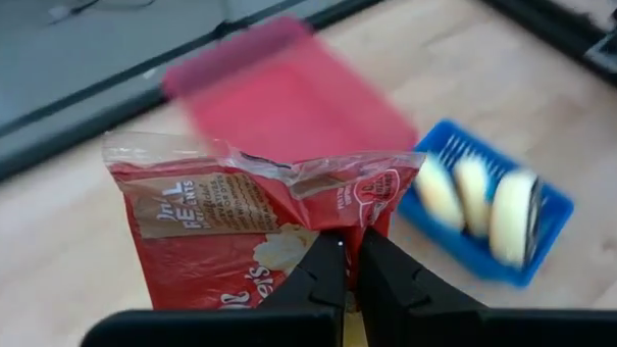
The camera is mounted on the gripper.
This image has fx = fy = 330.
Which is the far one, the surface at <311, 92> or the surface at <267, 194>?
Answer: the surface at <311, 92>
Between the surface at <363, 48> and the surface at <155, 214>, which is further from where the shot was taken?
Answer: the surface at <363, 48>
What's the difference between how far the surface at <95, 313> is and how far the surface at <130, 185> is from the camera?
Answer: about 21 centimeters
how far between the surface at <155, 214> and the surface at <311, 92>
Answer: about 37 centimeters
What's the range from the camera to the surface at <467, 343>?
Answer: about 4 centimeters
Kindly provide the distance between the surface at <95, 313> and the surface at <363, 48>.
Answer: about 48 centimeters
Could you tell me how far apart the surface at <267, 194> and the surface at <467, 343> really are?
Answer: about 8 centimeters
